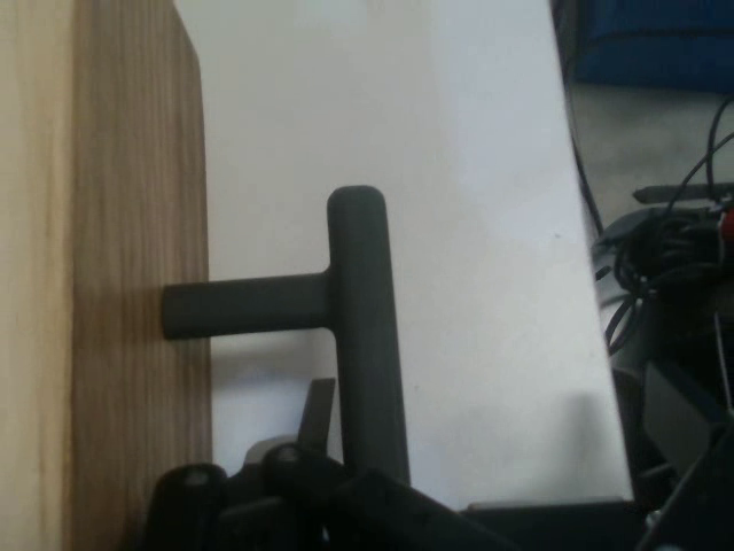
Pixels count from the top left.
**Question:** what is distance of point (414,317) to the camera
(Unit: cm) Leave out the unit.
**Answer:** 23

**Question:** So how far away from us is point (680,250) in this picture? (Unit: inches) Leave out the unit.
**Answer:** 25

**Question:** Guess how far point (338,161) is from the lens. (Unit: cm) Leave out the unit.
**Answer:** 25

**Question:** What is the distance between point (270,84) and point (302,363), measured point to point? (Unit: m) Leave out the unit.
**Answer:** 0.10

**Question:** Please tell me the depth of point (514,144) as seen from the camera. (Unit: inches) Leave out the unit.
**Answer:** 10

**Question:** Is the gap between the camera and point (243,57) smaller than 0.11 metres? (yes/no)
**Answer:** no

